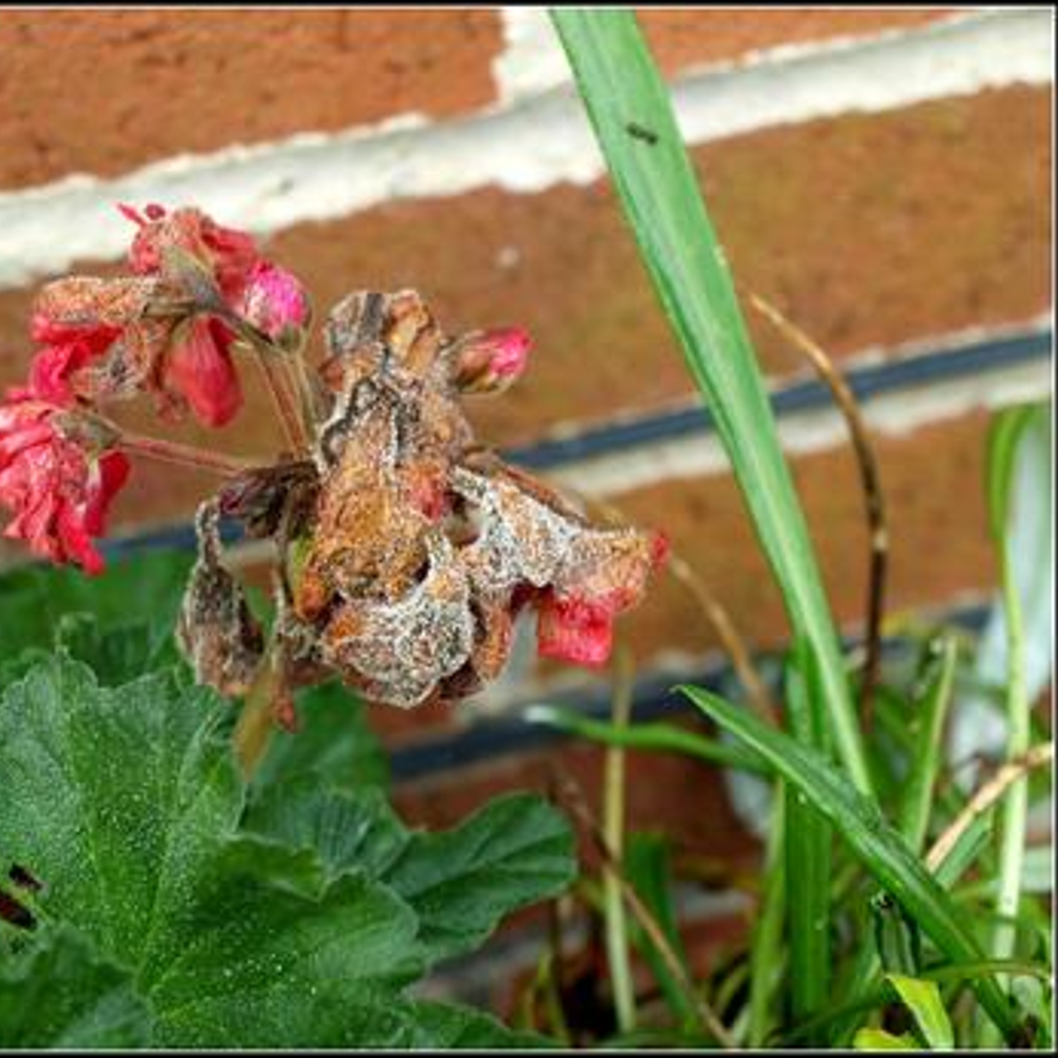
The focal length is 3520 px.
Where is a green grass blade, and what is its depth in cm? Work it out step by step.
Position in the image: (704, 328)
Edge pixels: (594, 10), (869, 787)
Size in the image = sqrt((869 - 594)^2 + (787 - 10)^2) = 824 px
Physical size: about 12.0 cm
Distance = focal length * physical size / size in the image = 3520 * 12.0 / 824 = 51.3 cm
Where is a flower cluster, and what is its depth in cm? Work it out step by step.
Position in the image: (340, 487)
Edge pixels: (35, 328), (610, 634)
Size in the image = sqrt((610 - 35)^2 + (634 - 328)^2) = 651 px
Physical size: about 8.5 cm
Distance = focal length * physical size / size in the image = 3520 * 8.5 / 651 = 46.0 cm
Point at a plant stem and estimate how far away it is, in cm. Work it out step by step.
Position in the image: (1019, 726)
Edge pixels: (1007, 414), (1007, 952)
Size in the image = 952 - 414 = 538 px
Physical size: about 9.3 cm
Distance = focal length * physical size / size in the image = 3520 * 9.3 / 538 = 60.8 cm
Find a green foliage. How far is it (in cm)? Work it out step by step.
Position in the image: (866, 842)
Edge pixels: (701, 689), (1016, 1025)
Size in the image = sqrt((1016 - 701)^2 + (1025 - 689)^2) = 461 px
Physical size: about 6.4 cm
Distance = focal length * physical size / size in the image = 3520 * 6.4 / 461 = 48.9 cm
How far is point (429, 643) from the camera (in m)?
0.45
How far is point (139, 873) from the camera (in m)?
0.45
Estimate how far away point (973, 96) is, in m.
0.65
